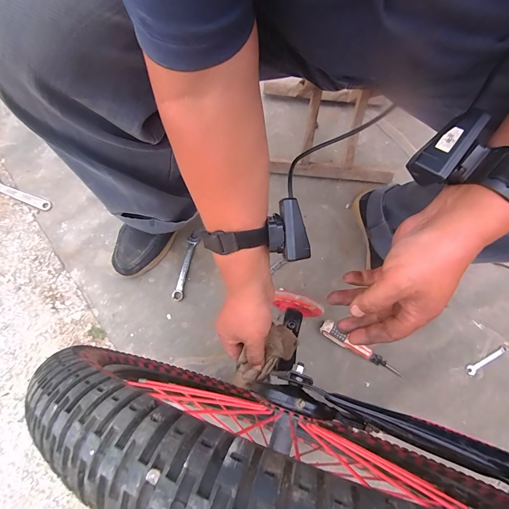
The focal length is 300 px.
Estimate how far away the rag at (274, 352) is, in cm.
41.1
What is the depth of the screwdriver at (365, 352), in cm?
60.4
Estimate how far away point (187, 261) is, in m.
0.645
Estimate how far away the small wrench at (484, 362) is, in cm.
62.5
